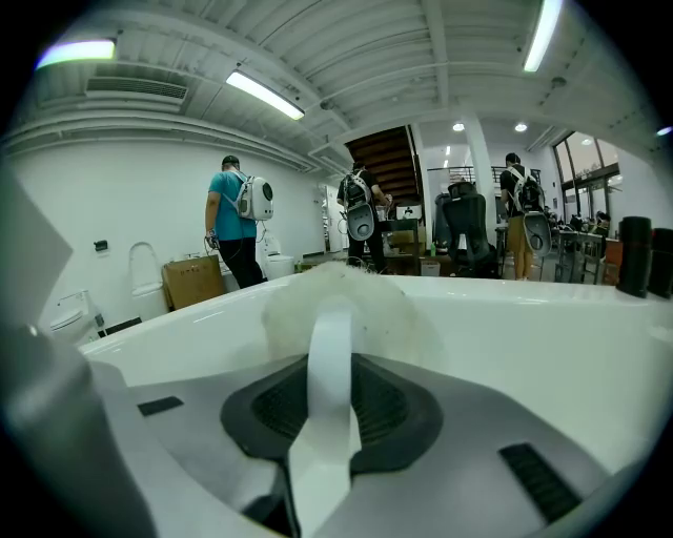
Depth of the teal shirt at 235,225 from the viewer, in meters? Round it.
The range from the camera to the teal shirt at 235,225 is 1.3 m.
What distance is point 385,141 from the camera at, in meters? Round it.
Point 385,141 lies at roughly 2.5 m from the camera.
Would point 207,186 be farther from the viewpoint than the handle at 327,377? Answer yes or no.
yes
Please give distance of the teal shirt at 235,225 from the handle at 327,377. Give it in meters. Round it.
The vector from the teal shirt at 235,225 to the handle at 327,377 has a length of 1.7 m.
the depth at point 368,326, in meters? Round it.
From the look of it, point 368,326 is 0.1 m from the camera.
Checking: how far is point 342,154 from my camera right now, in meters? Round it.
From the lens, point 342,154 is about 3.0 m away.
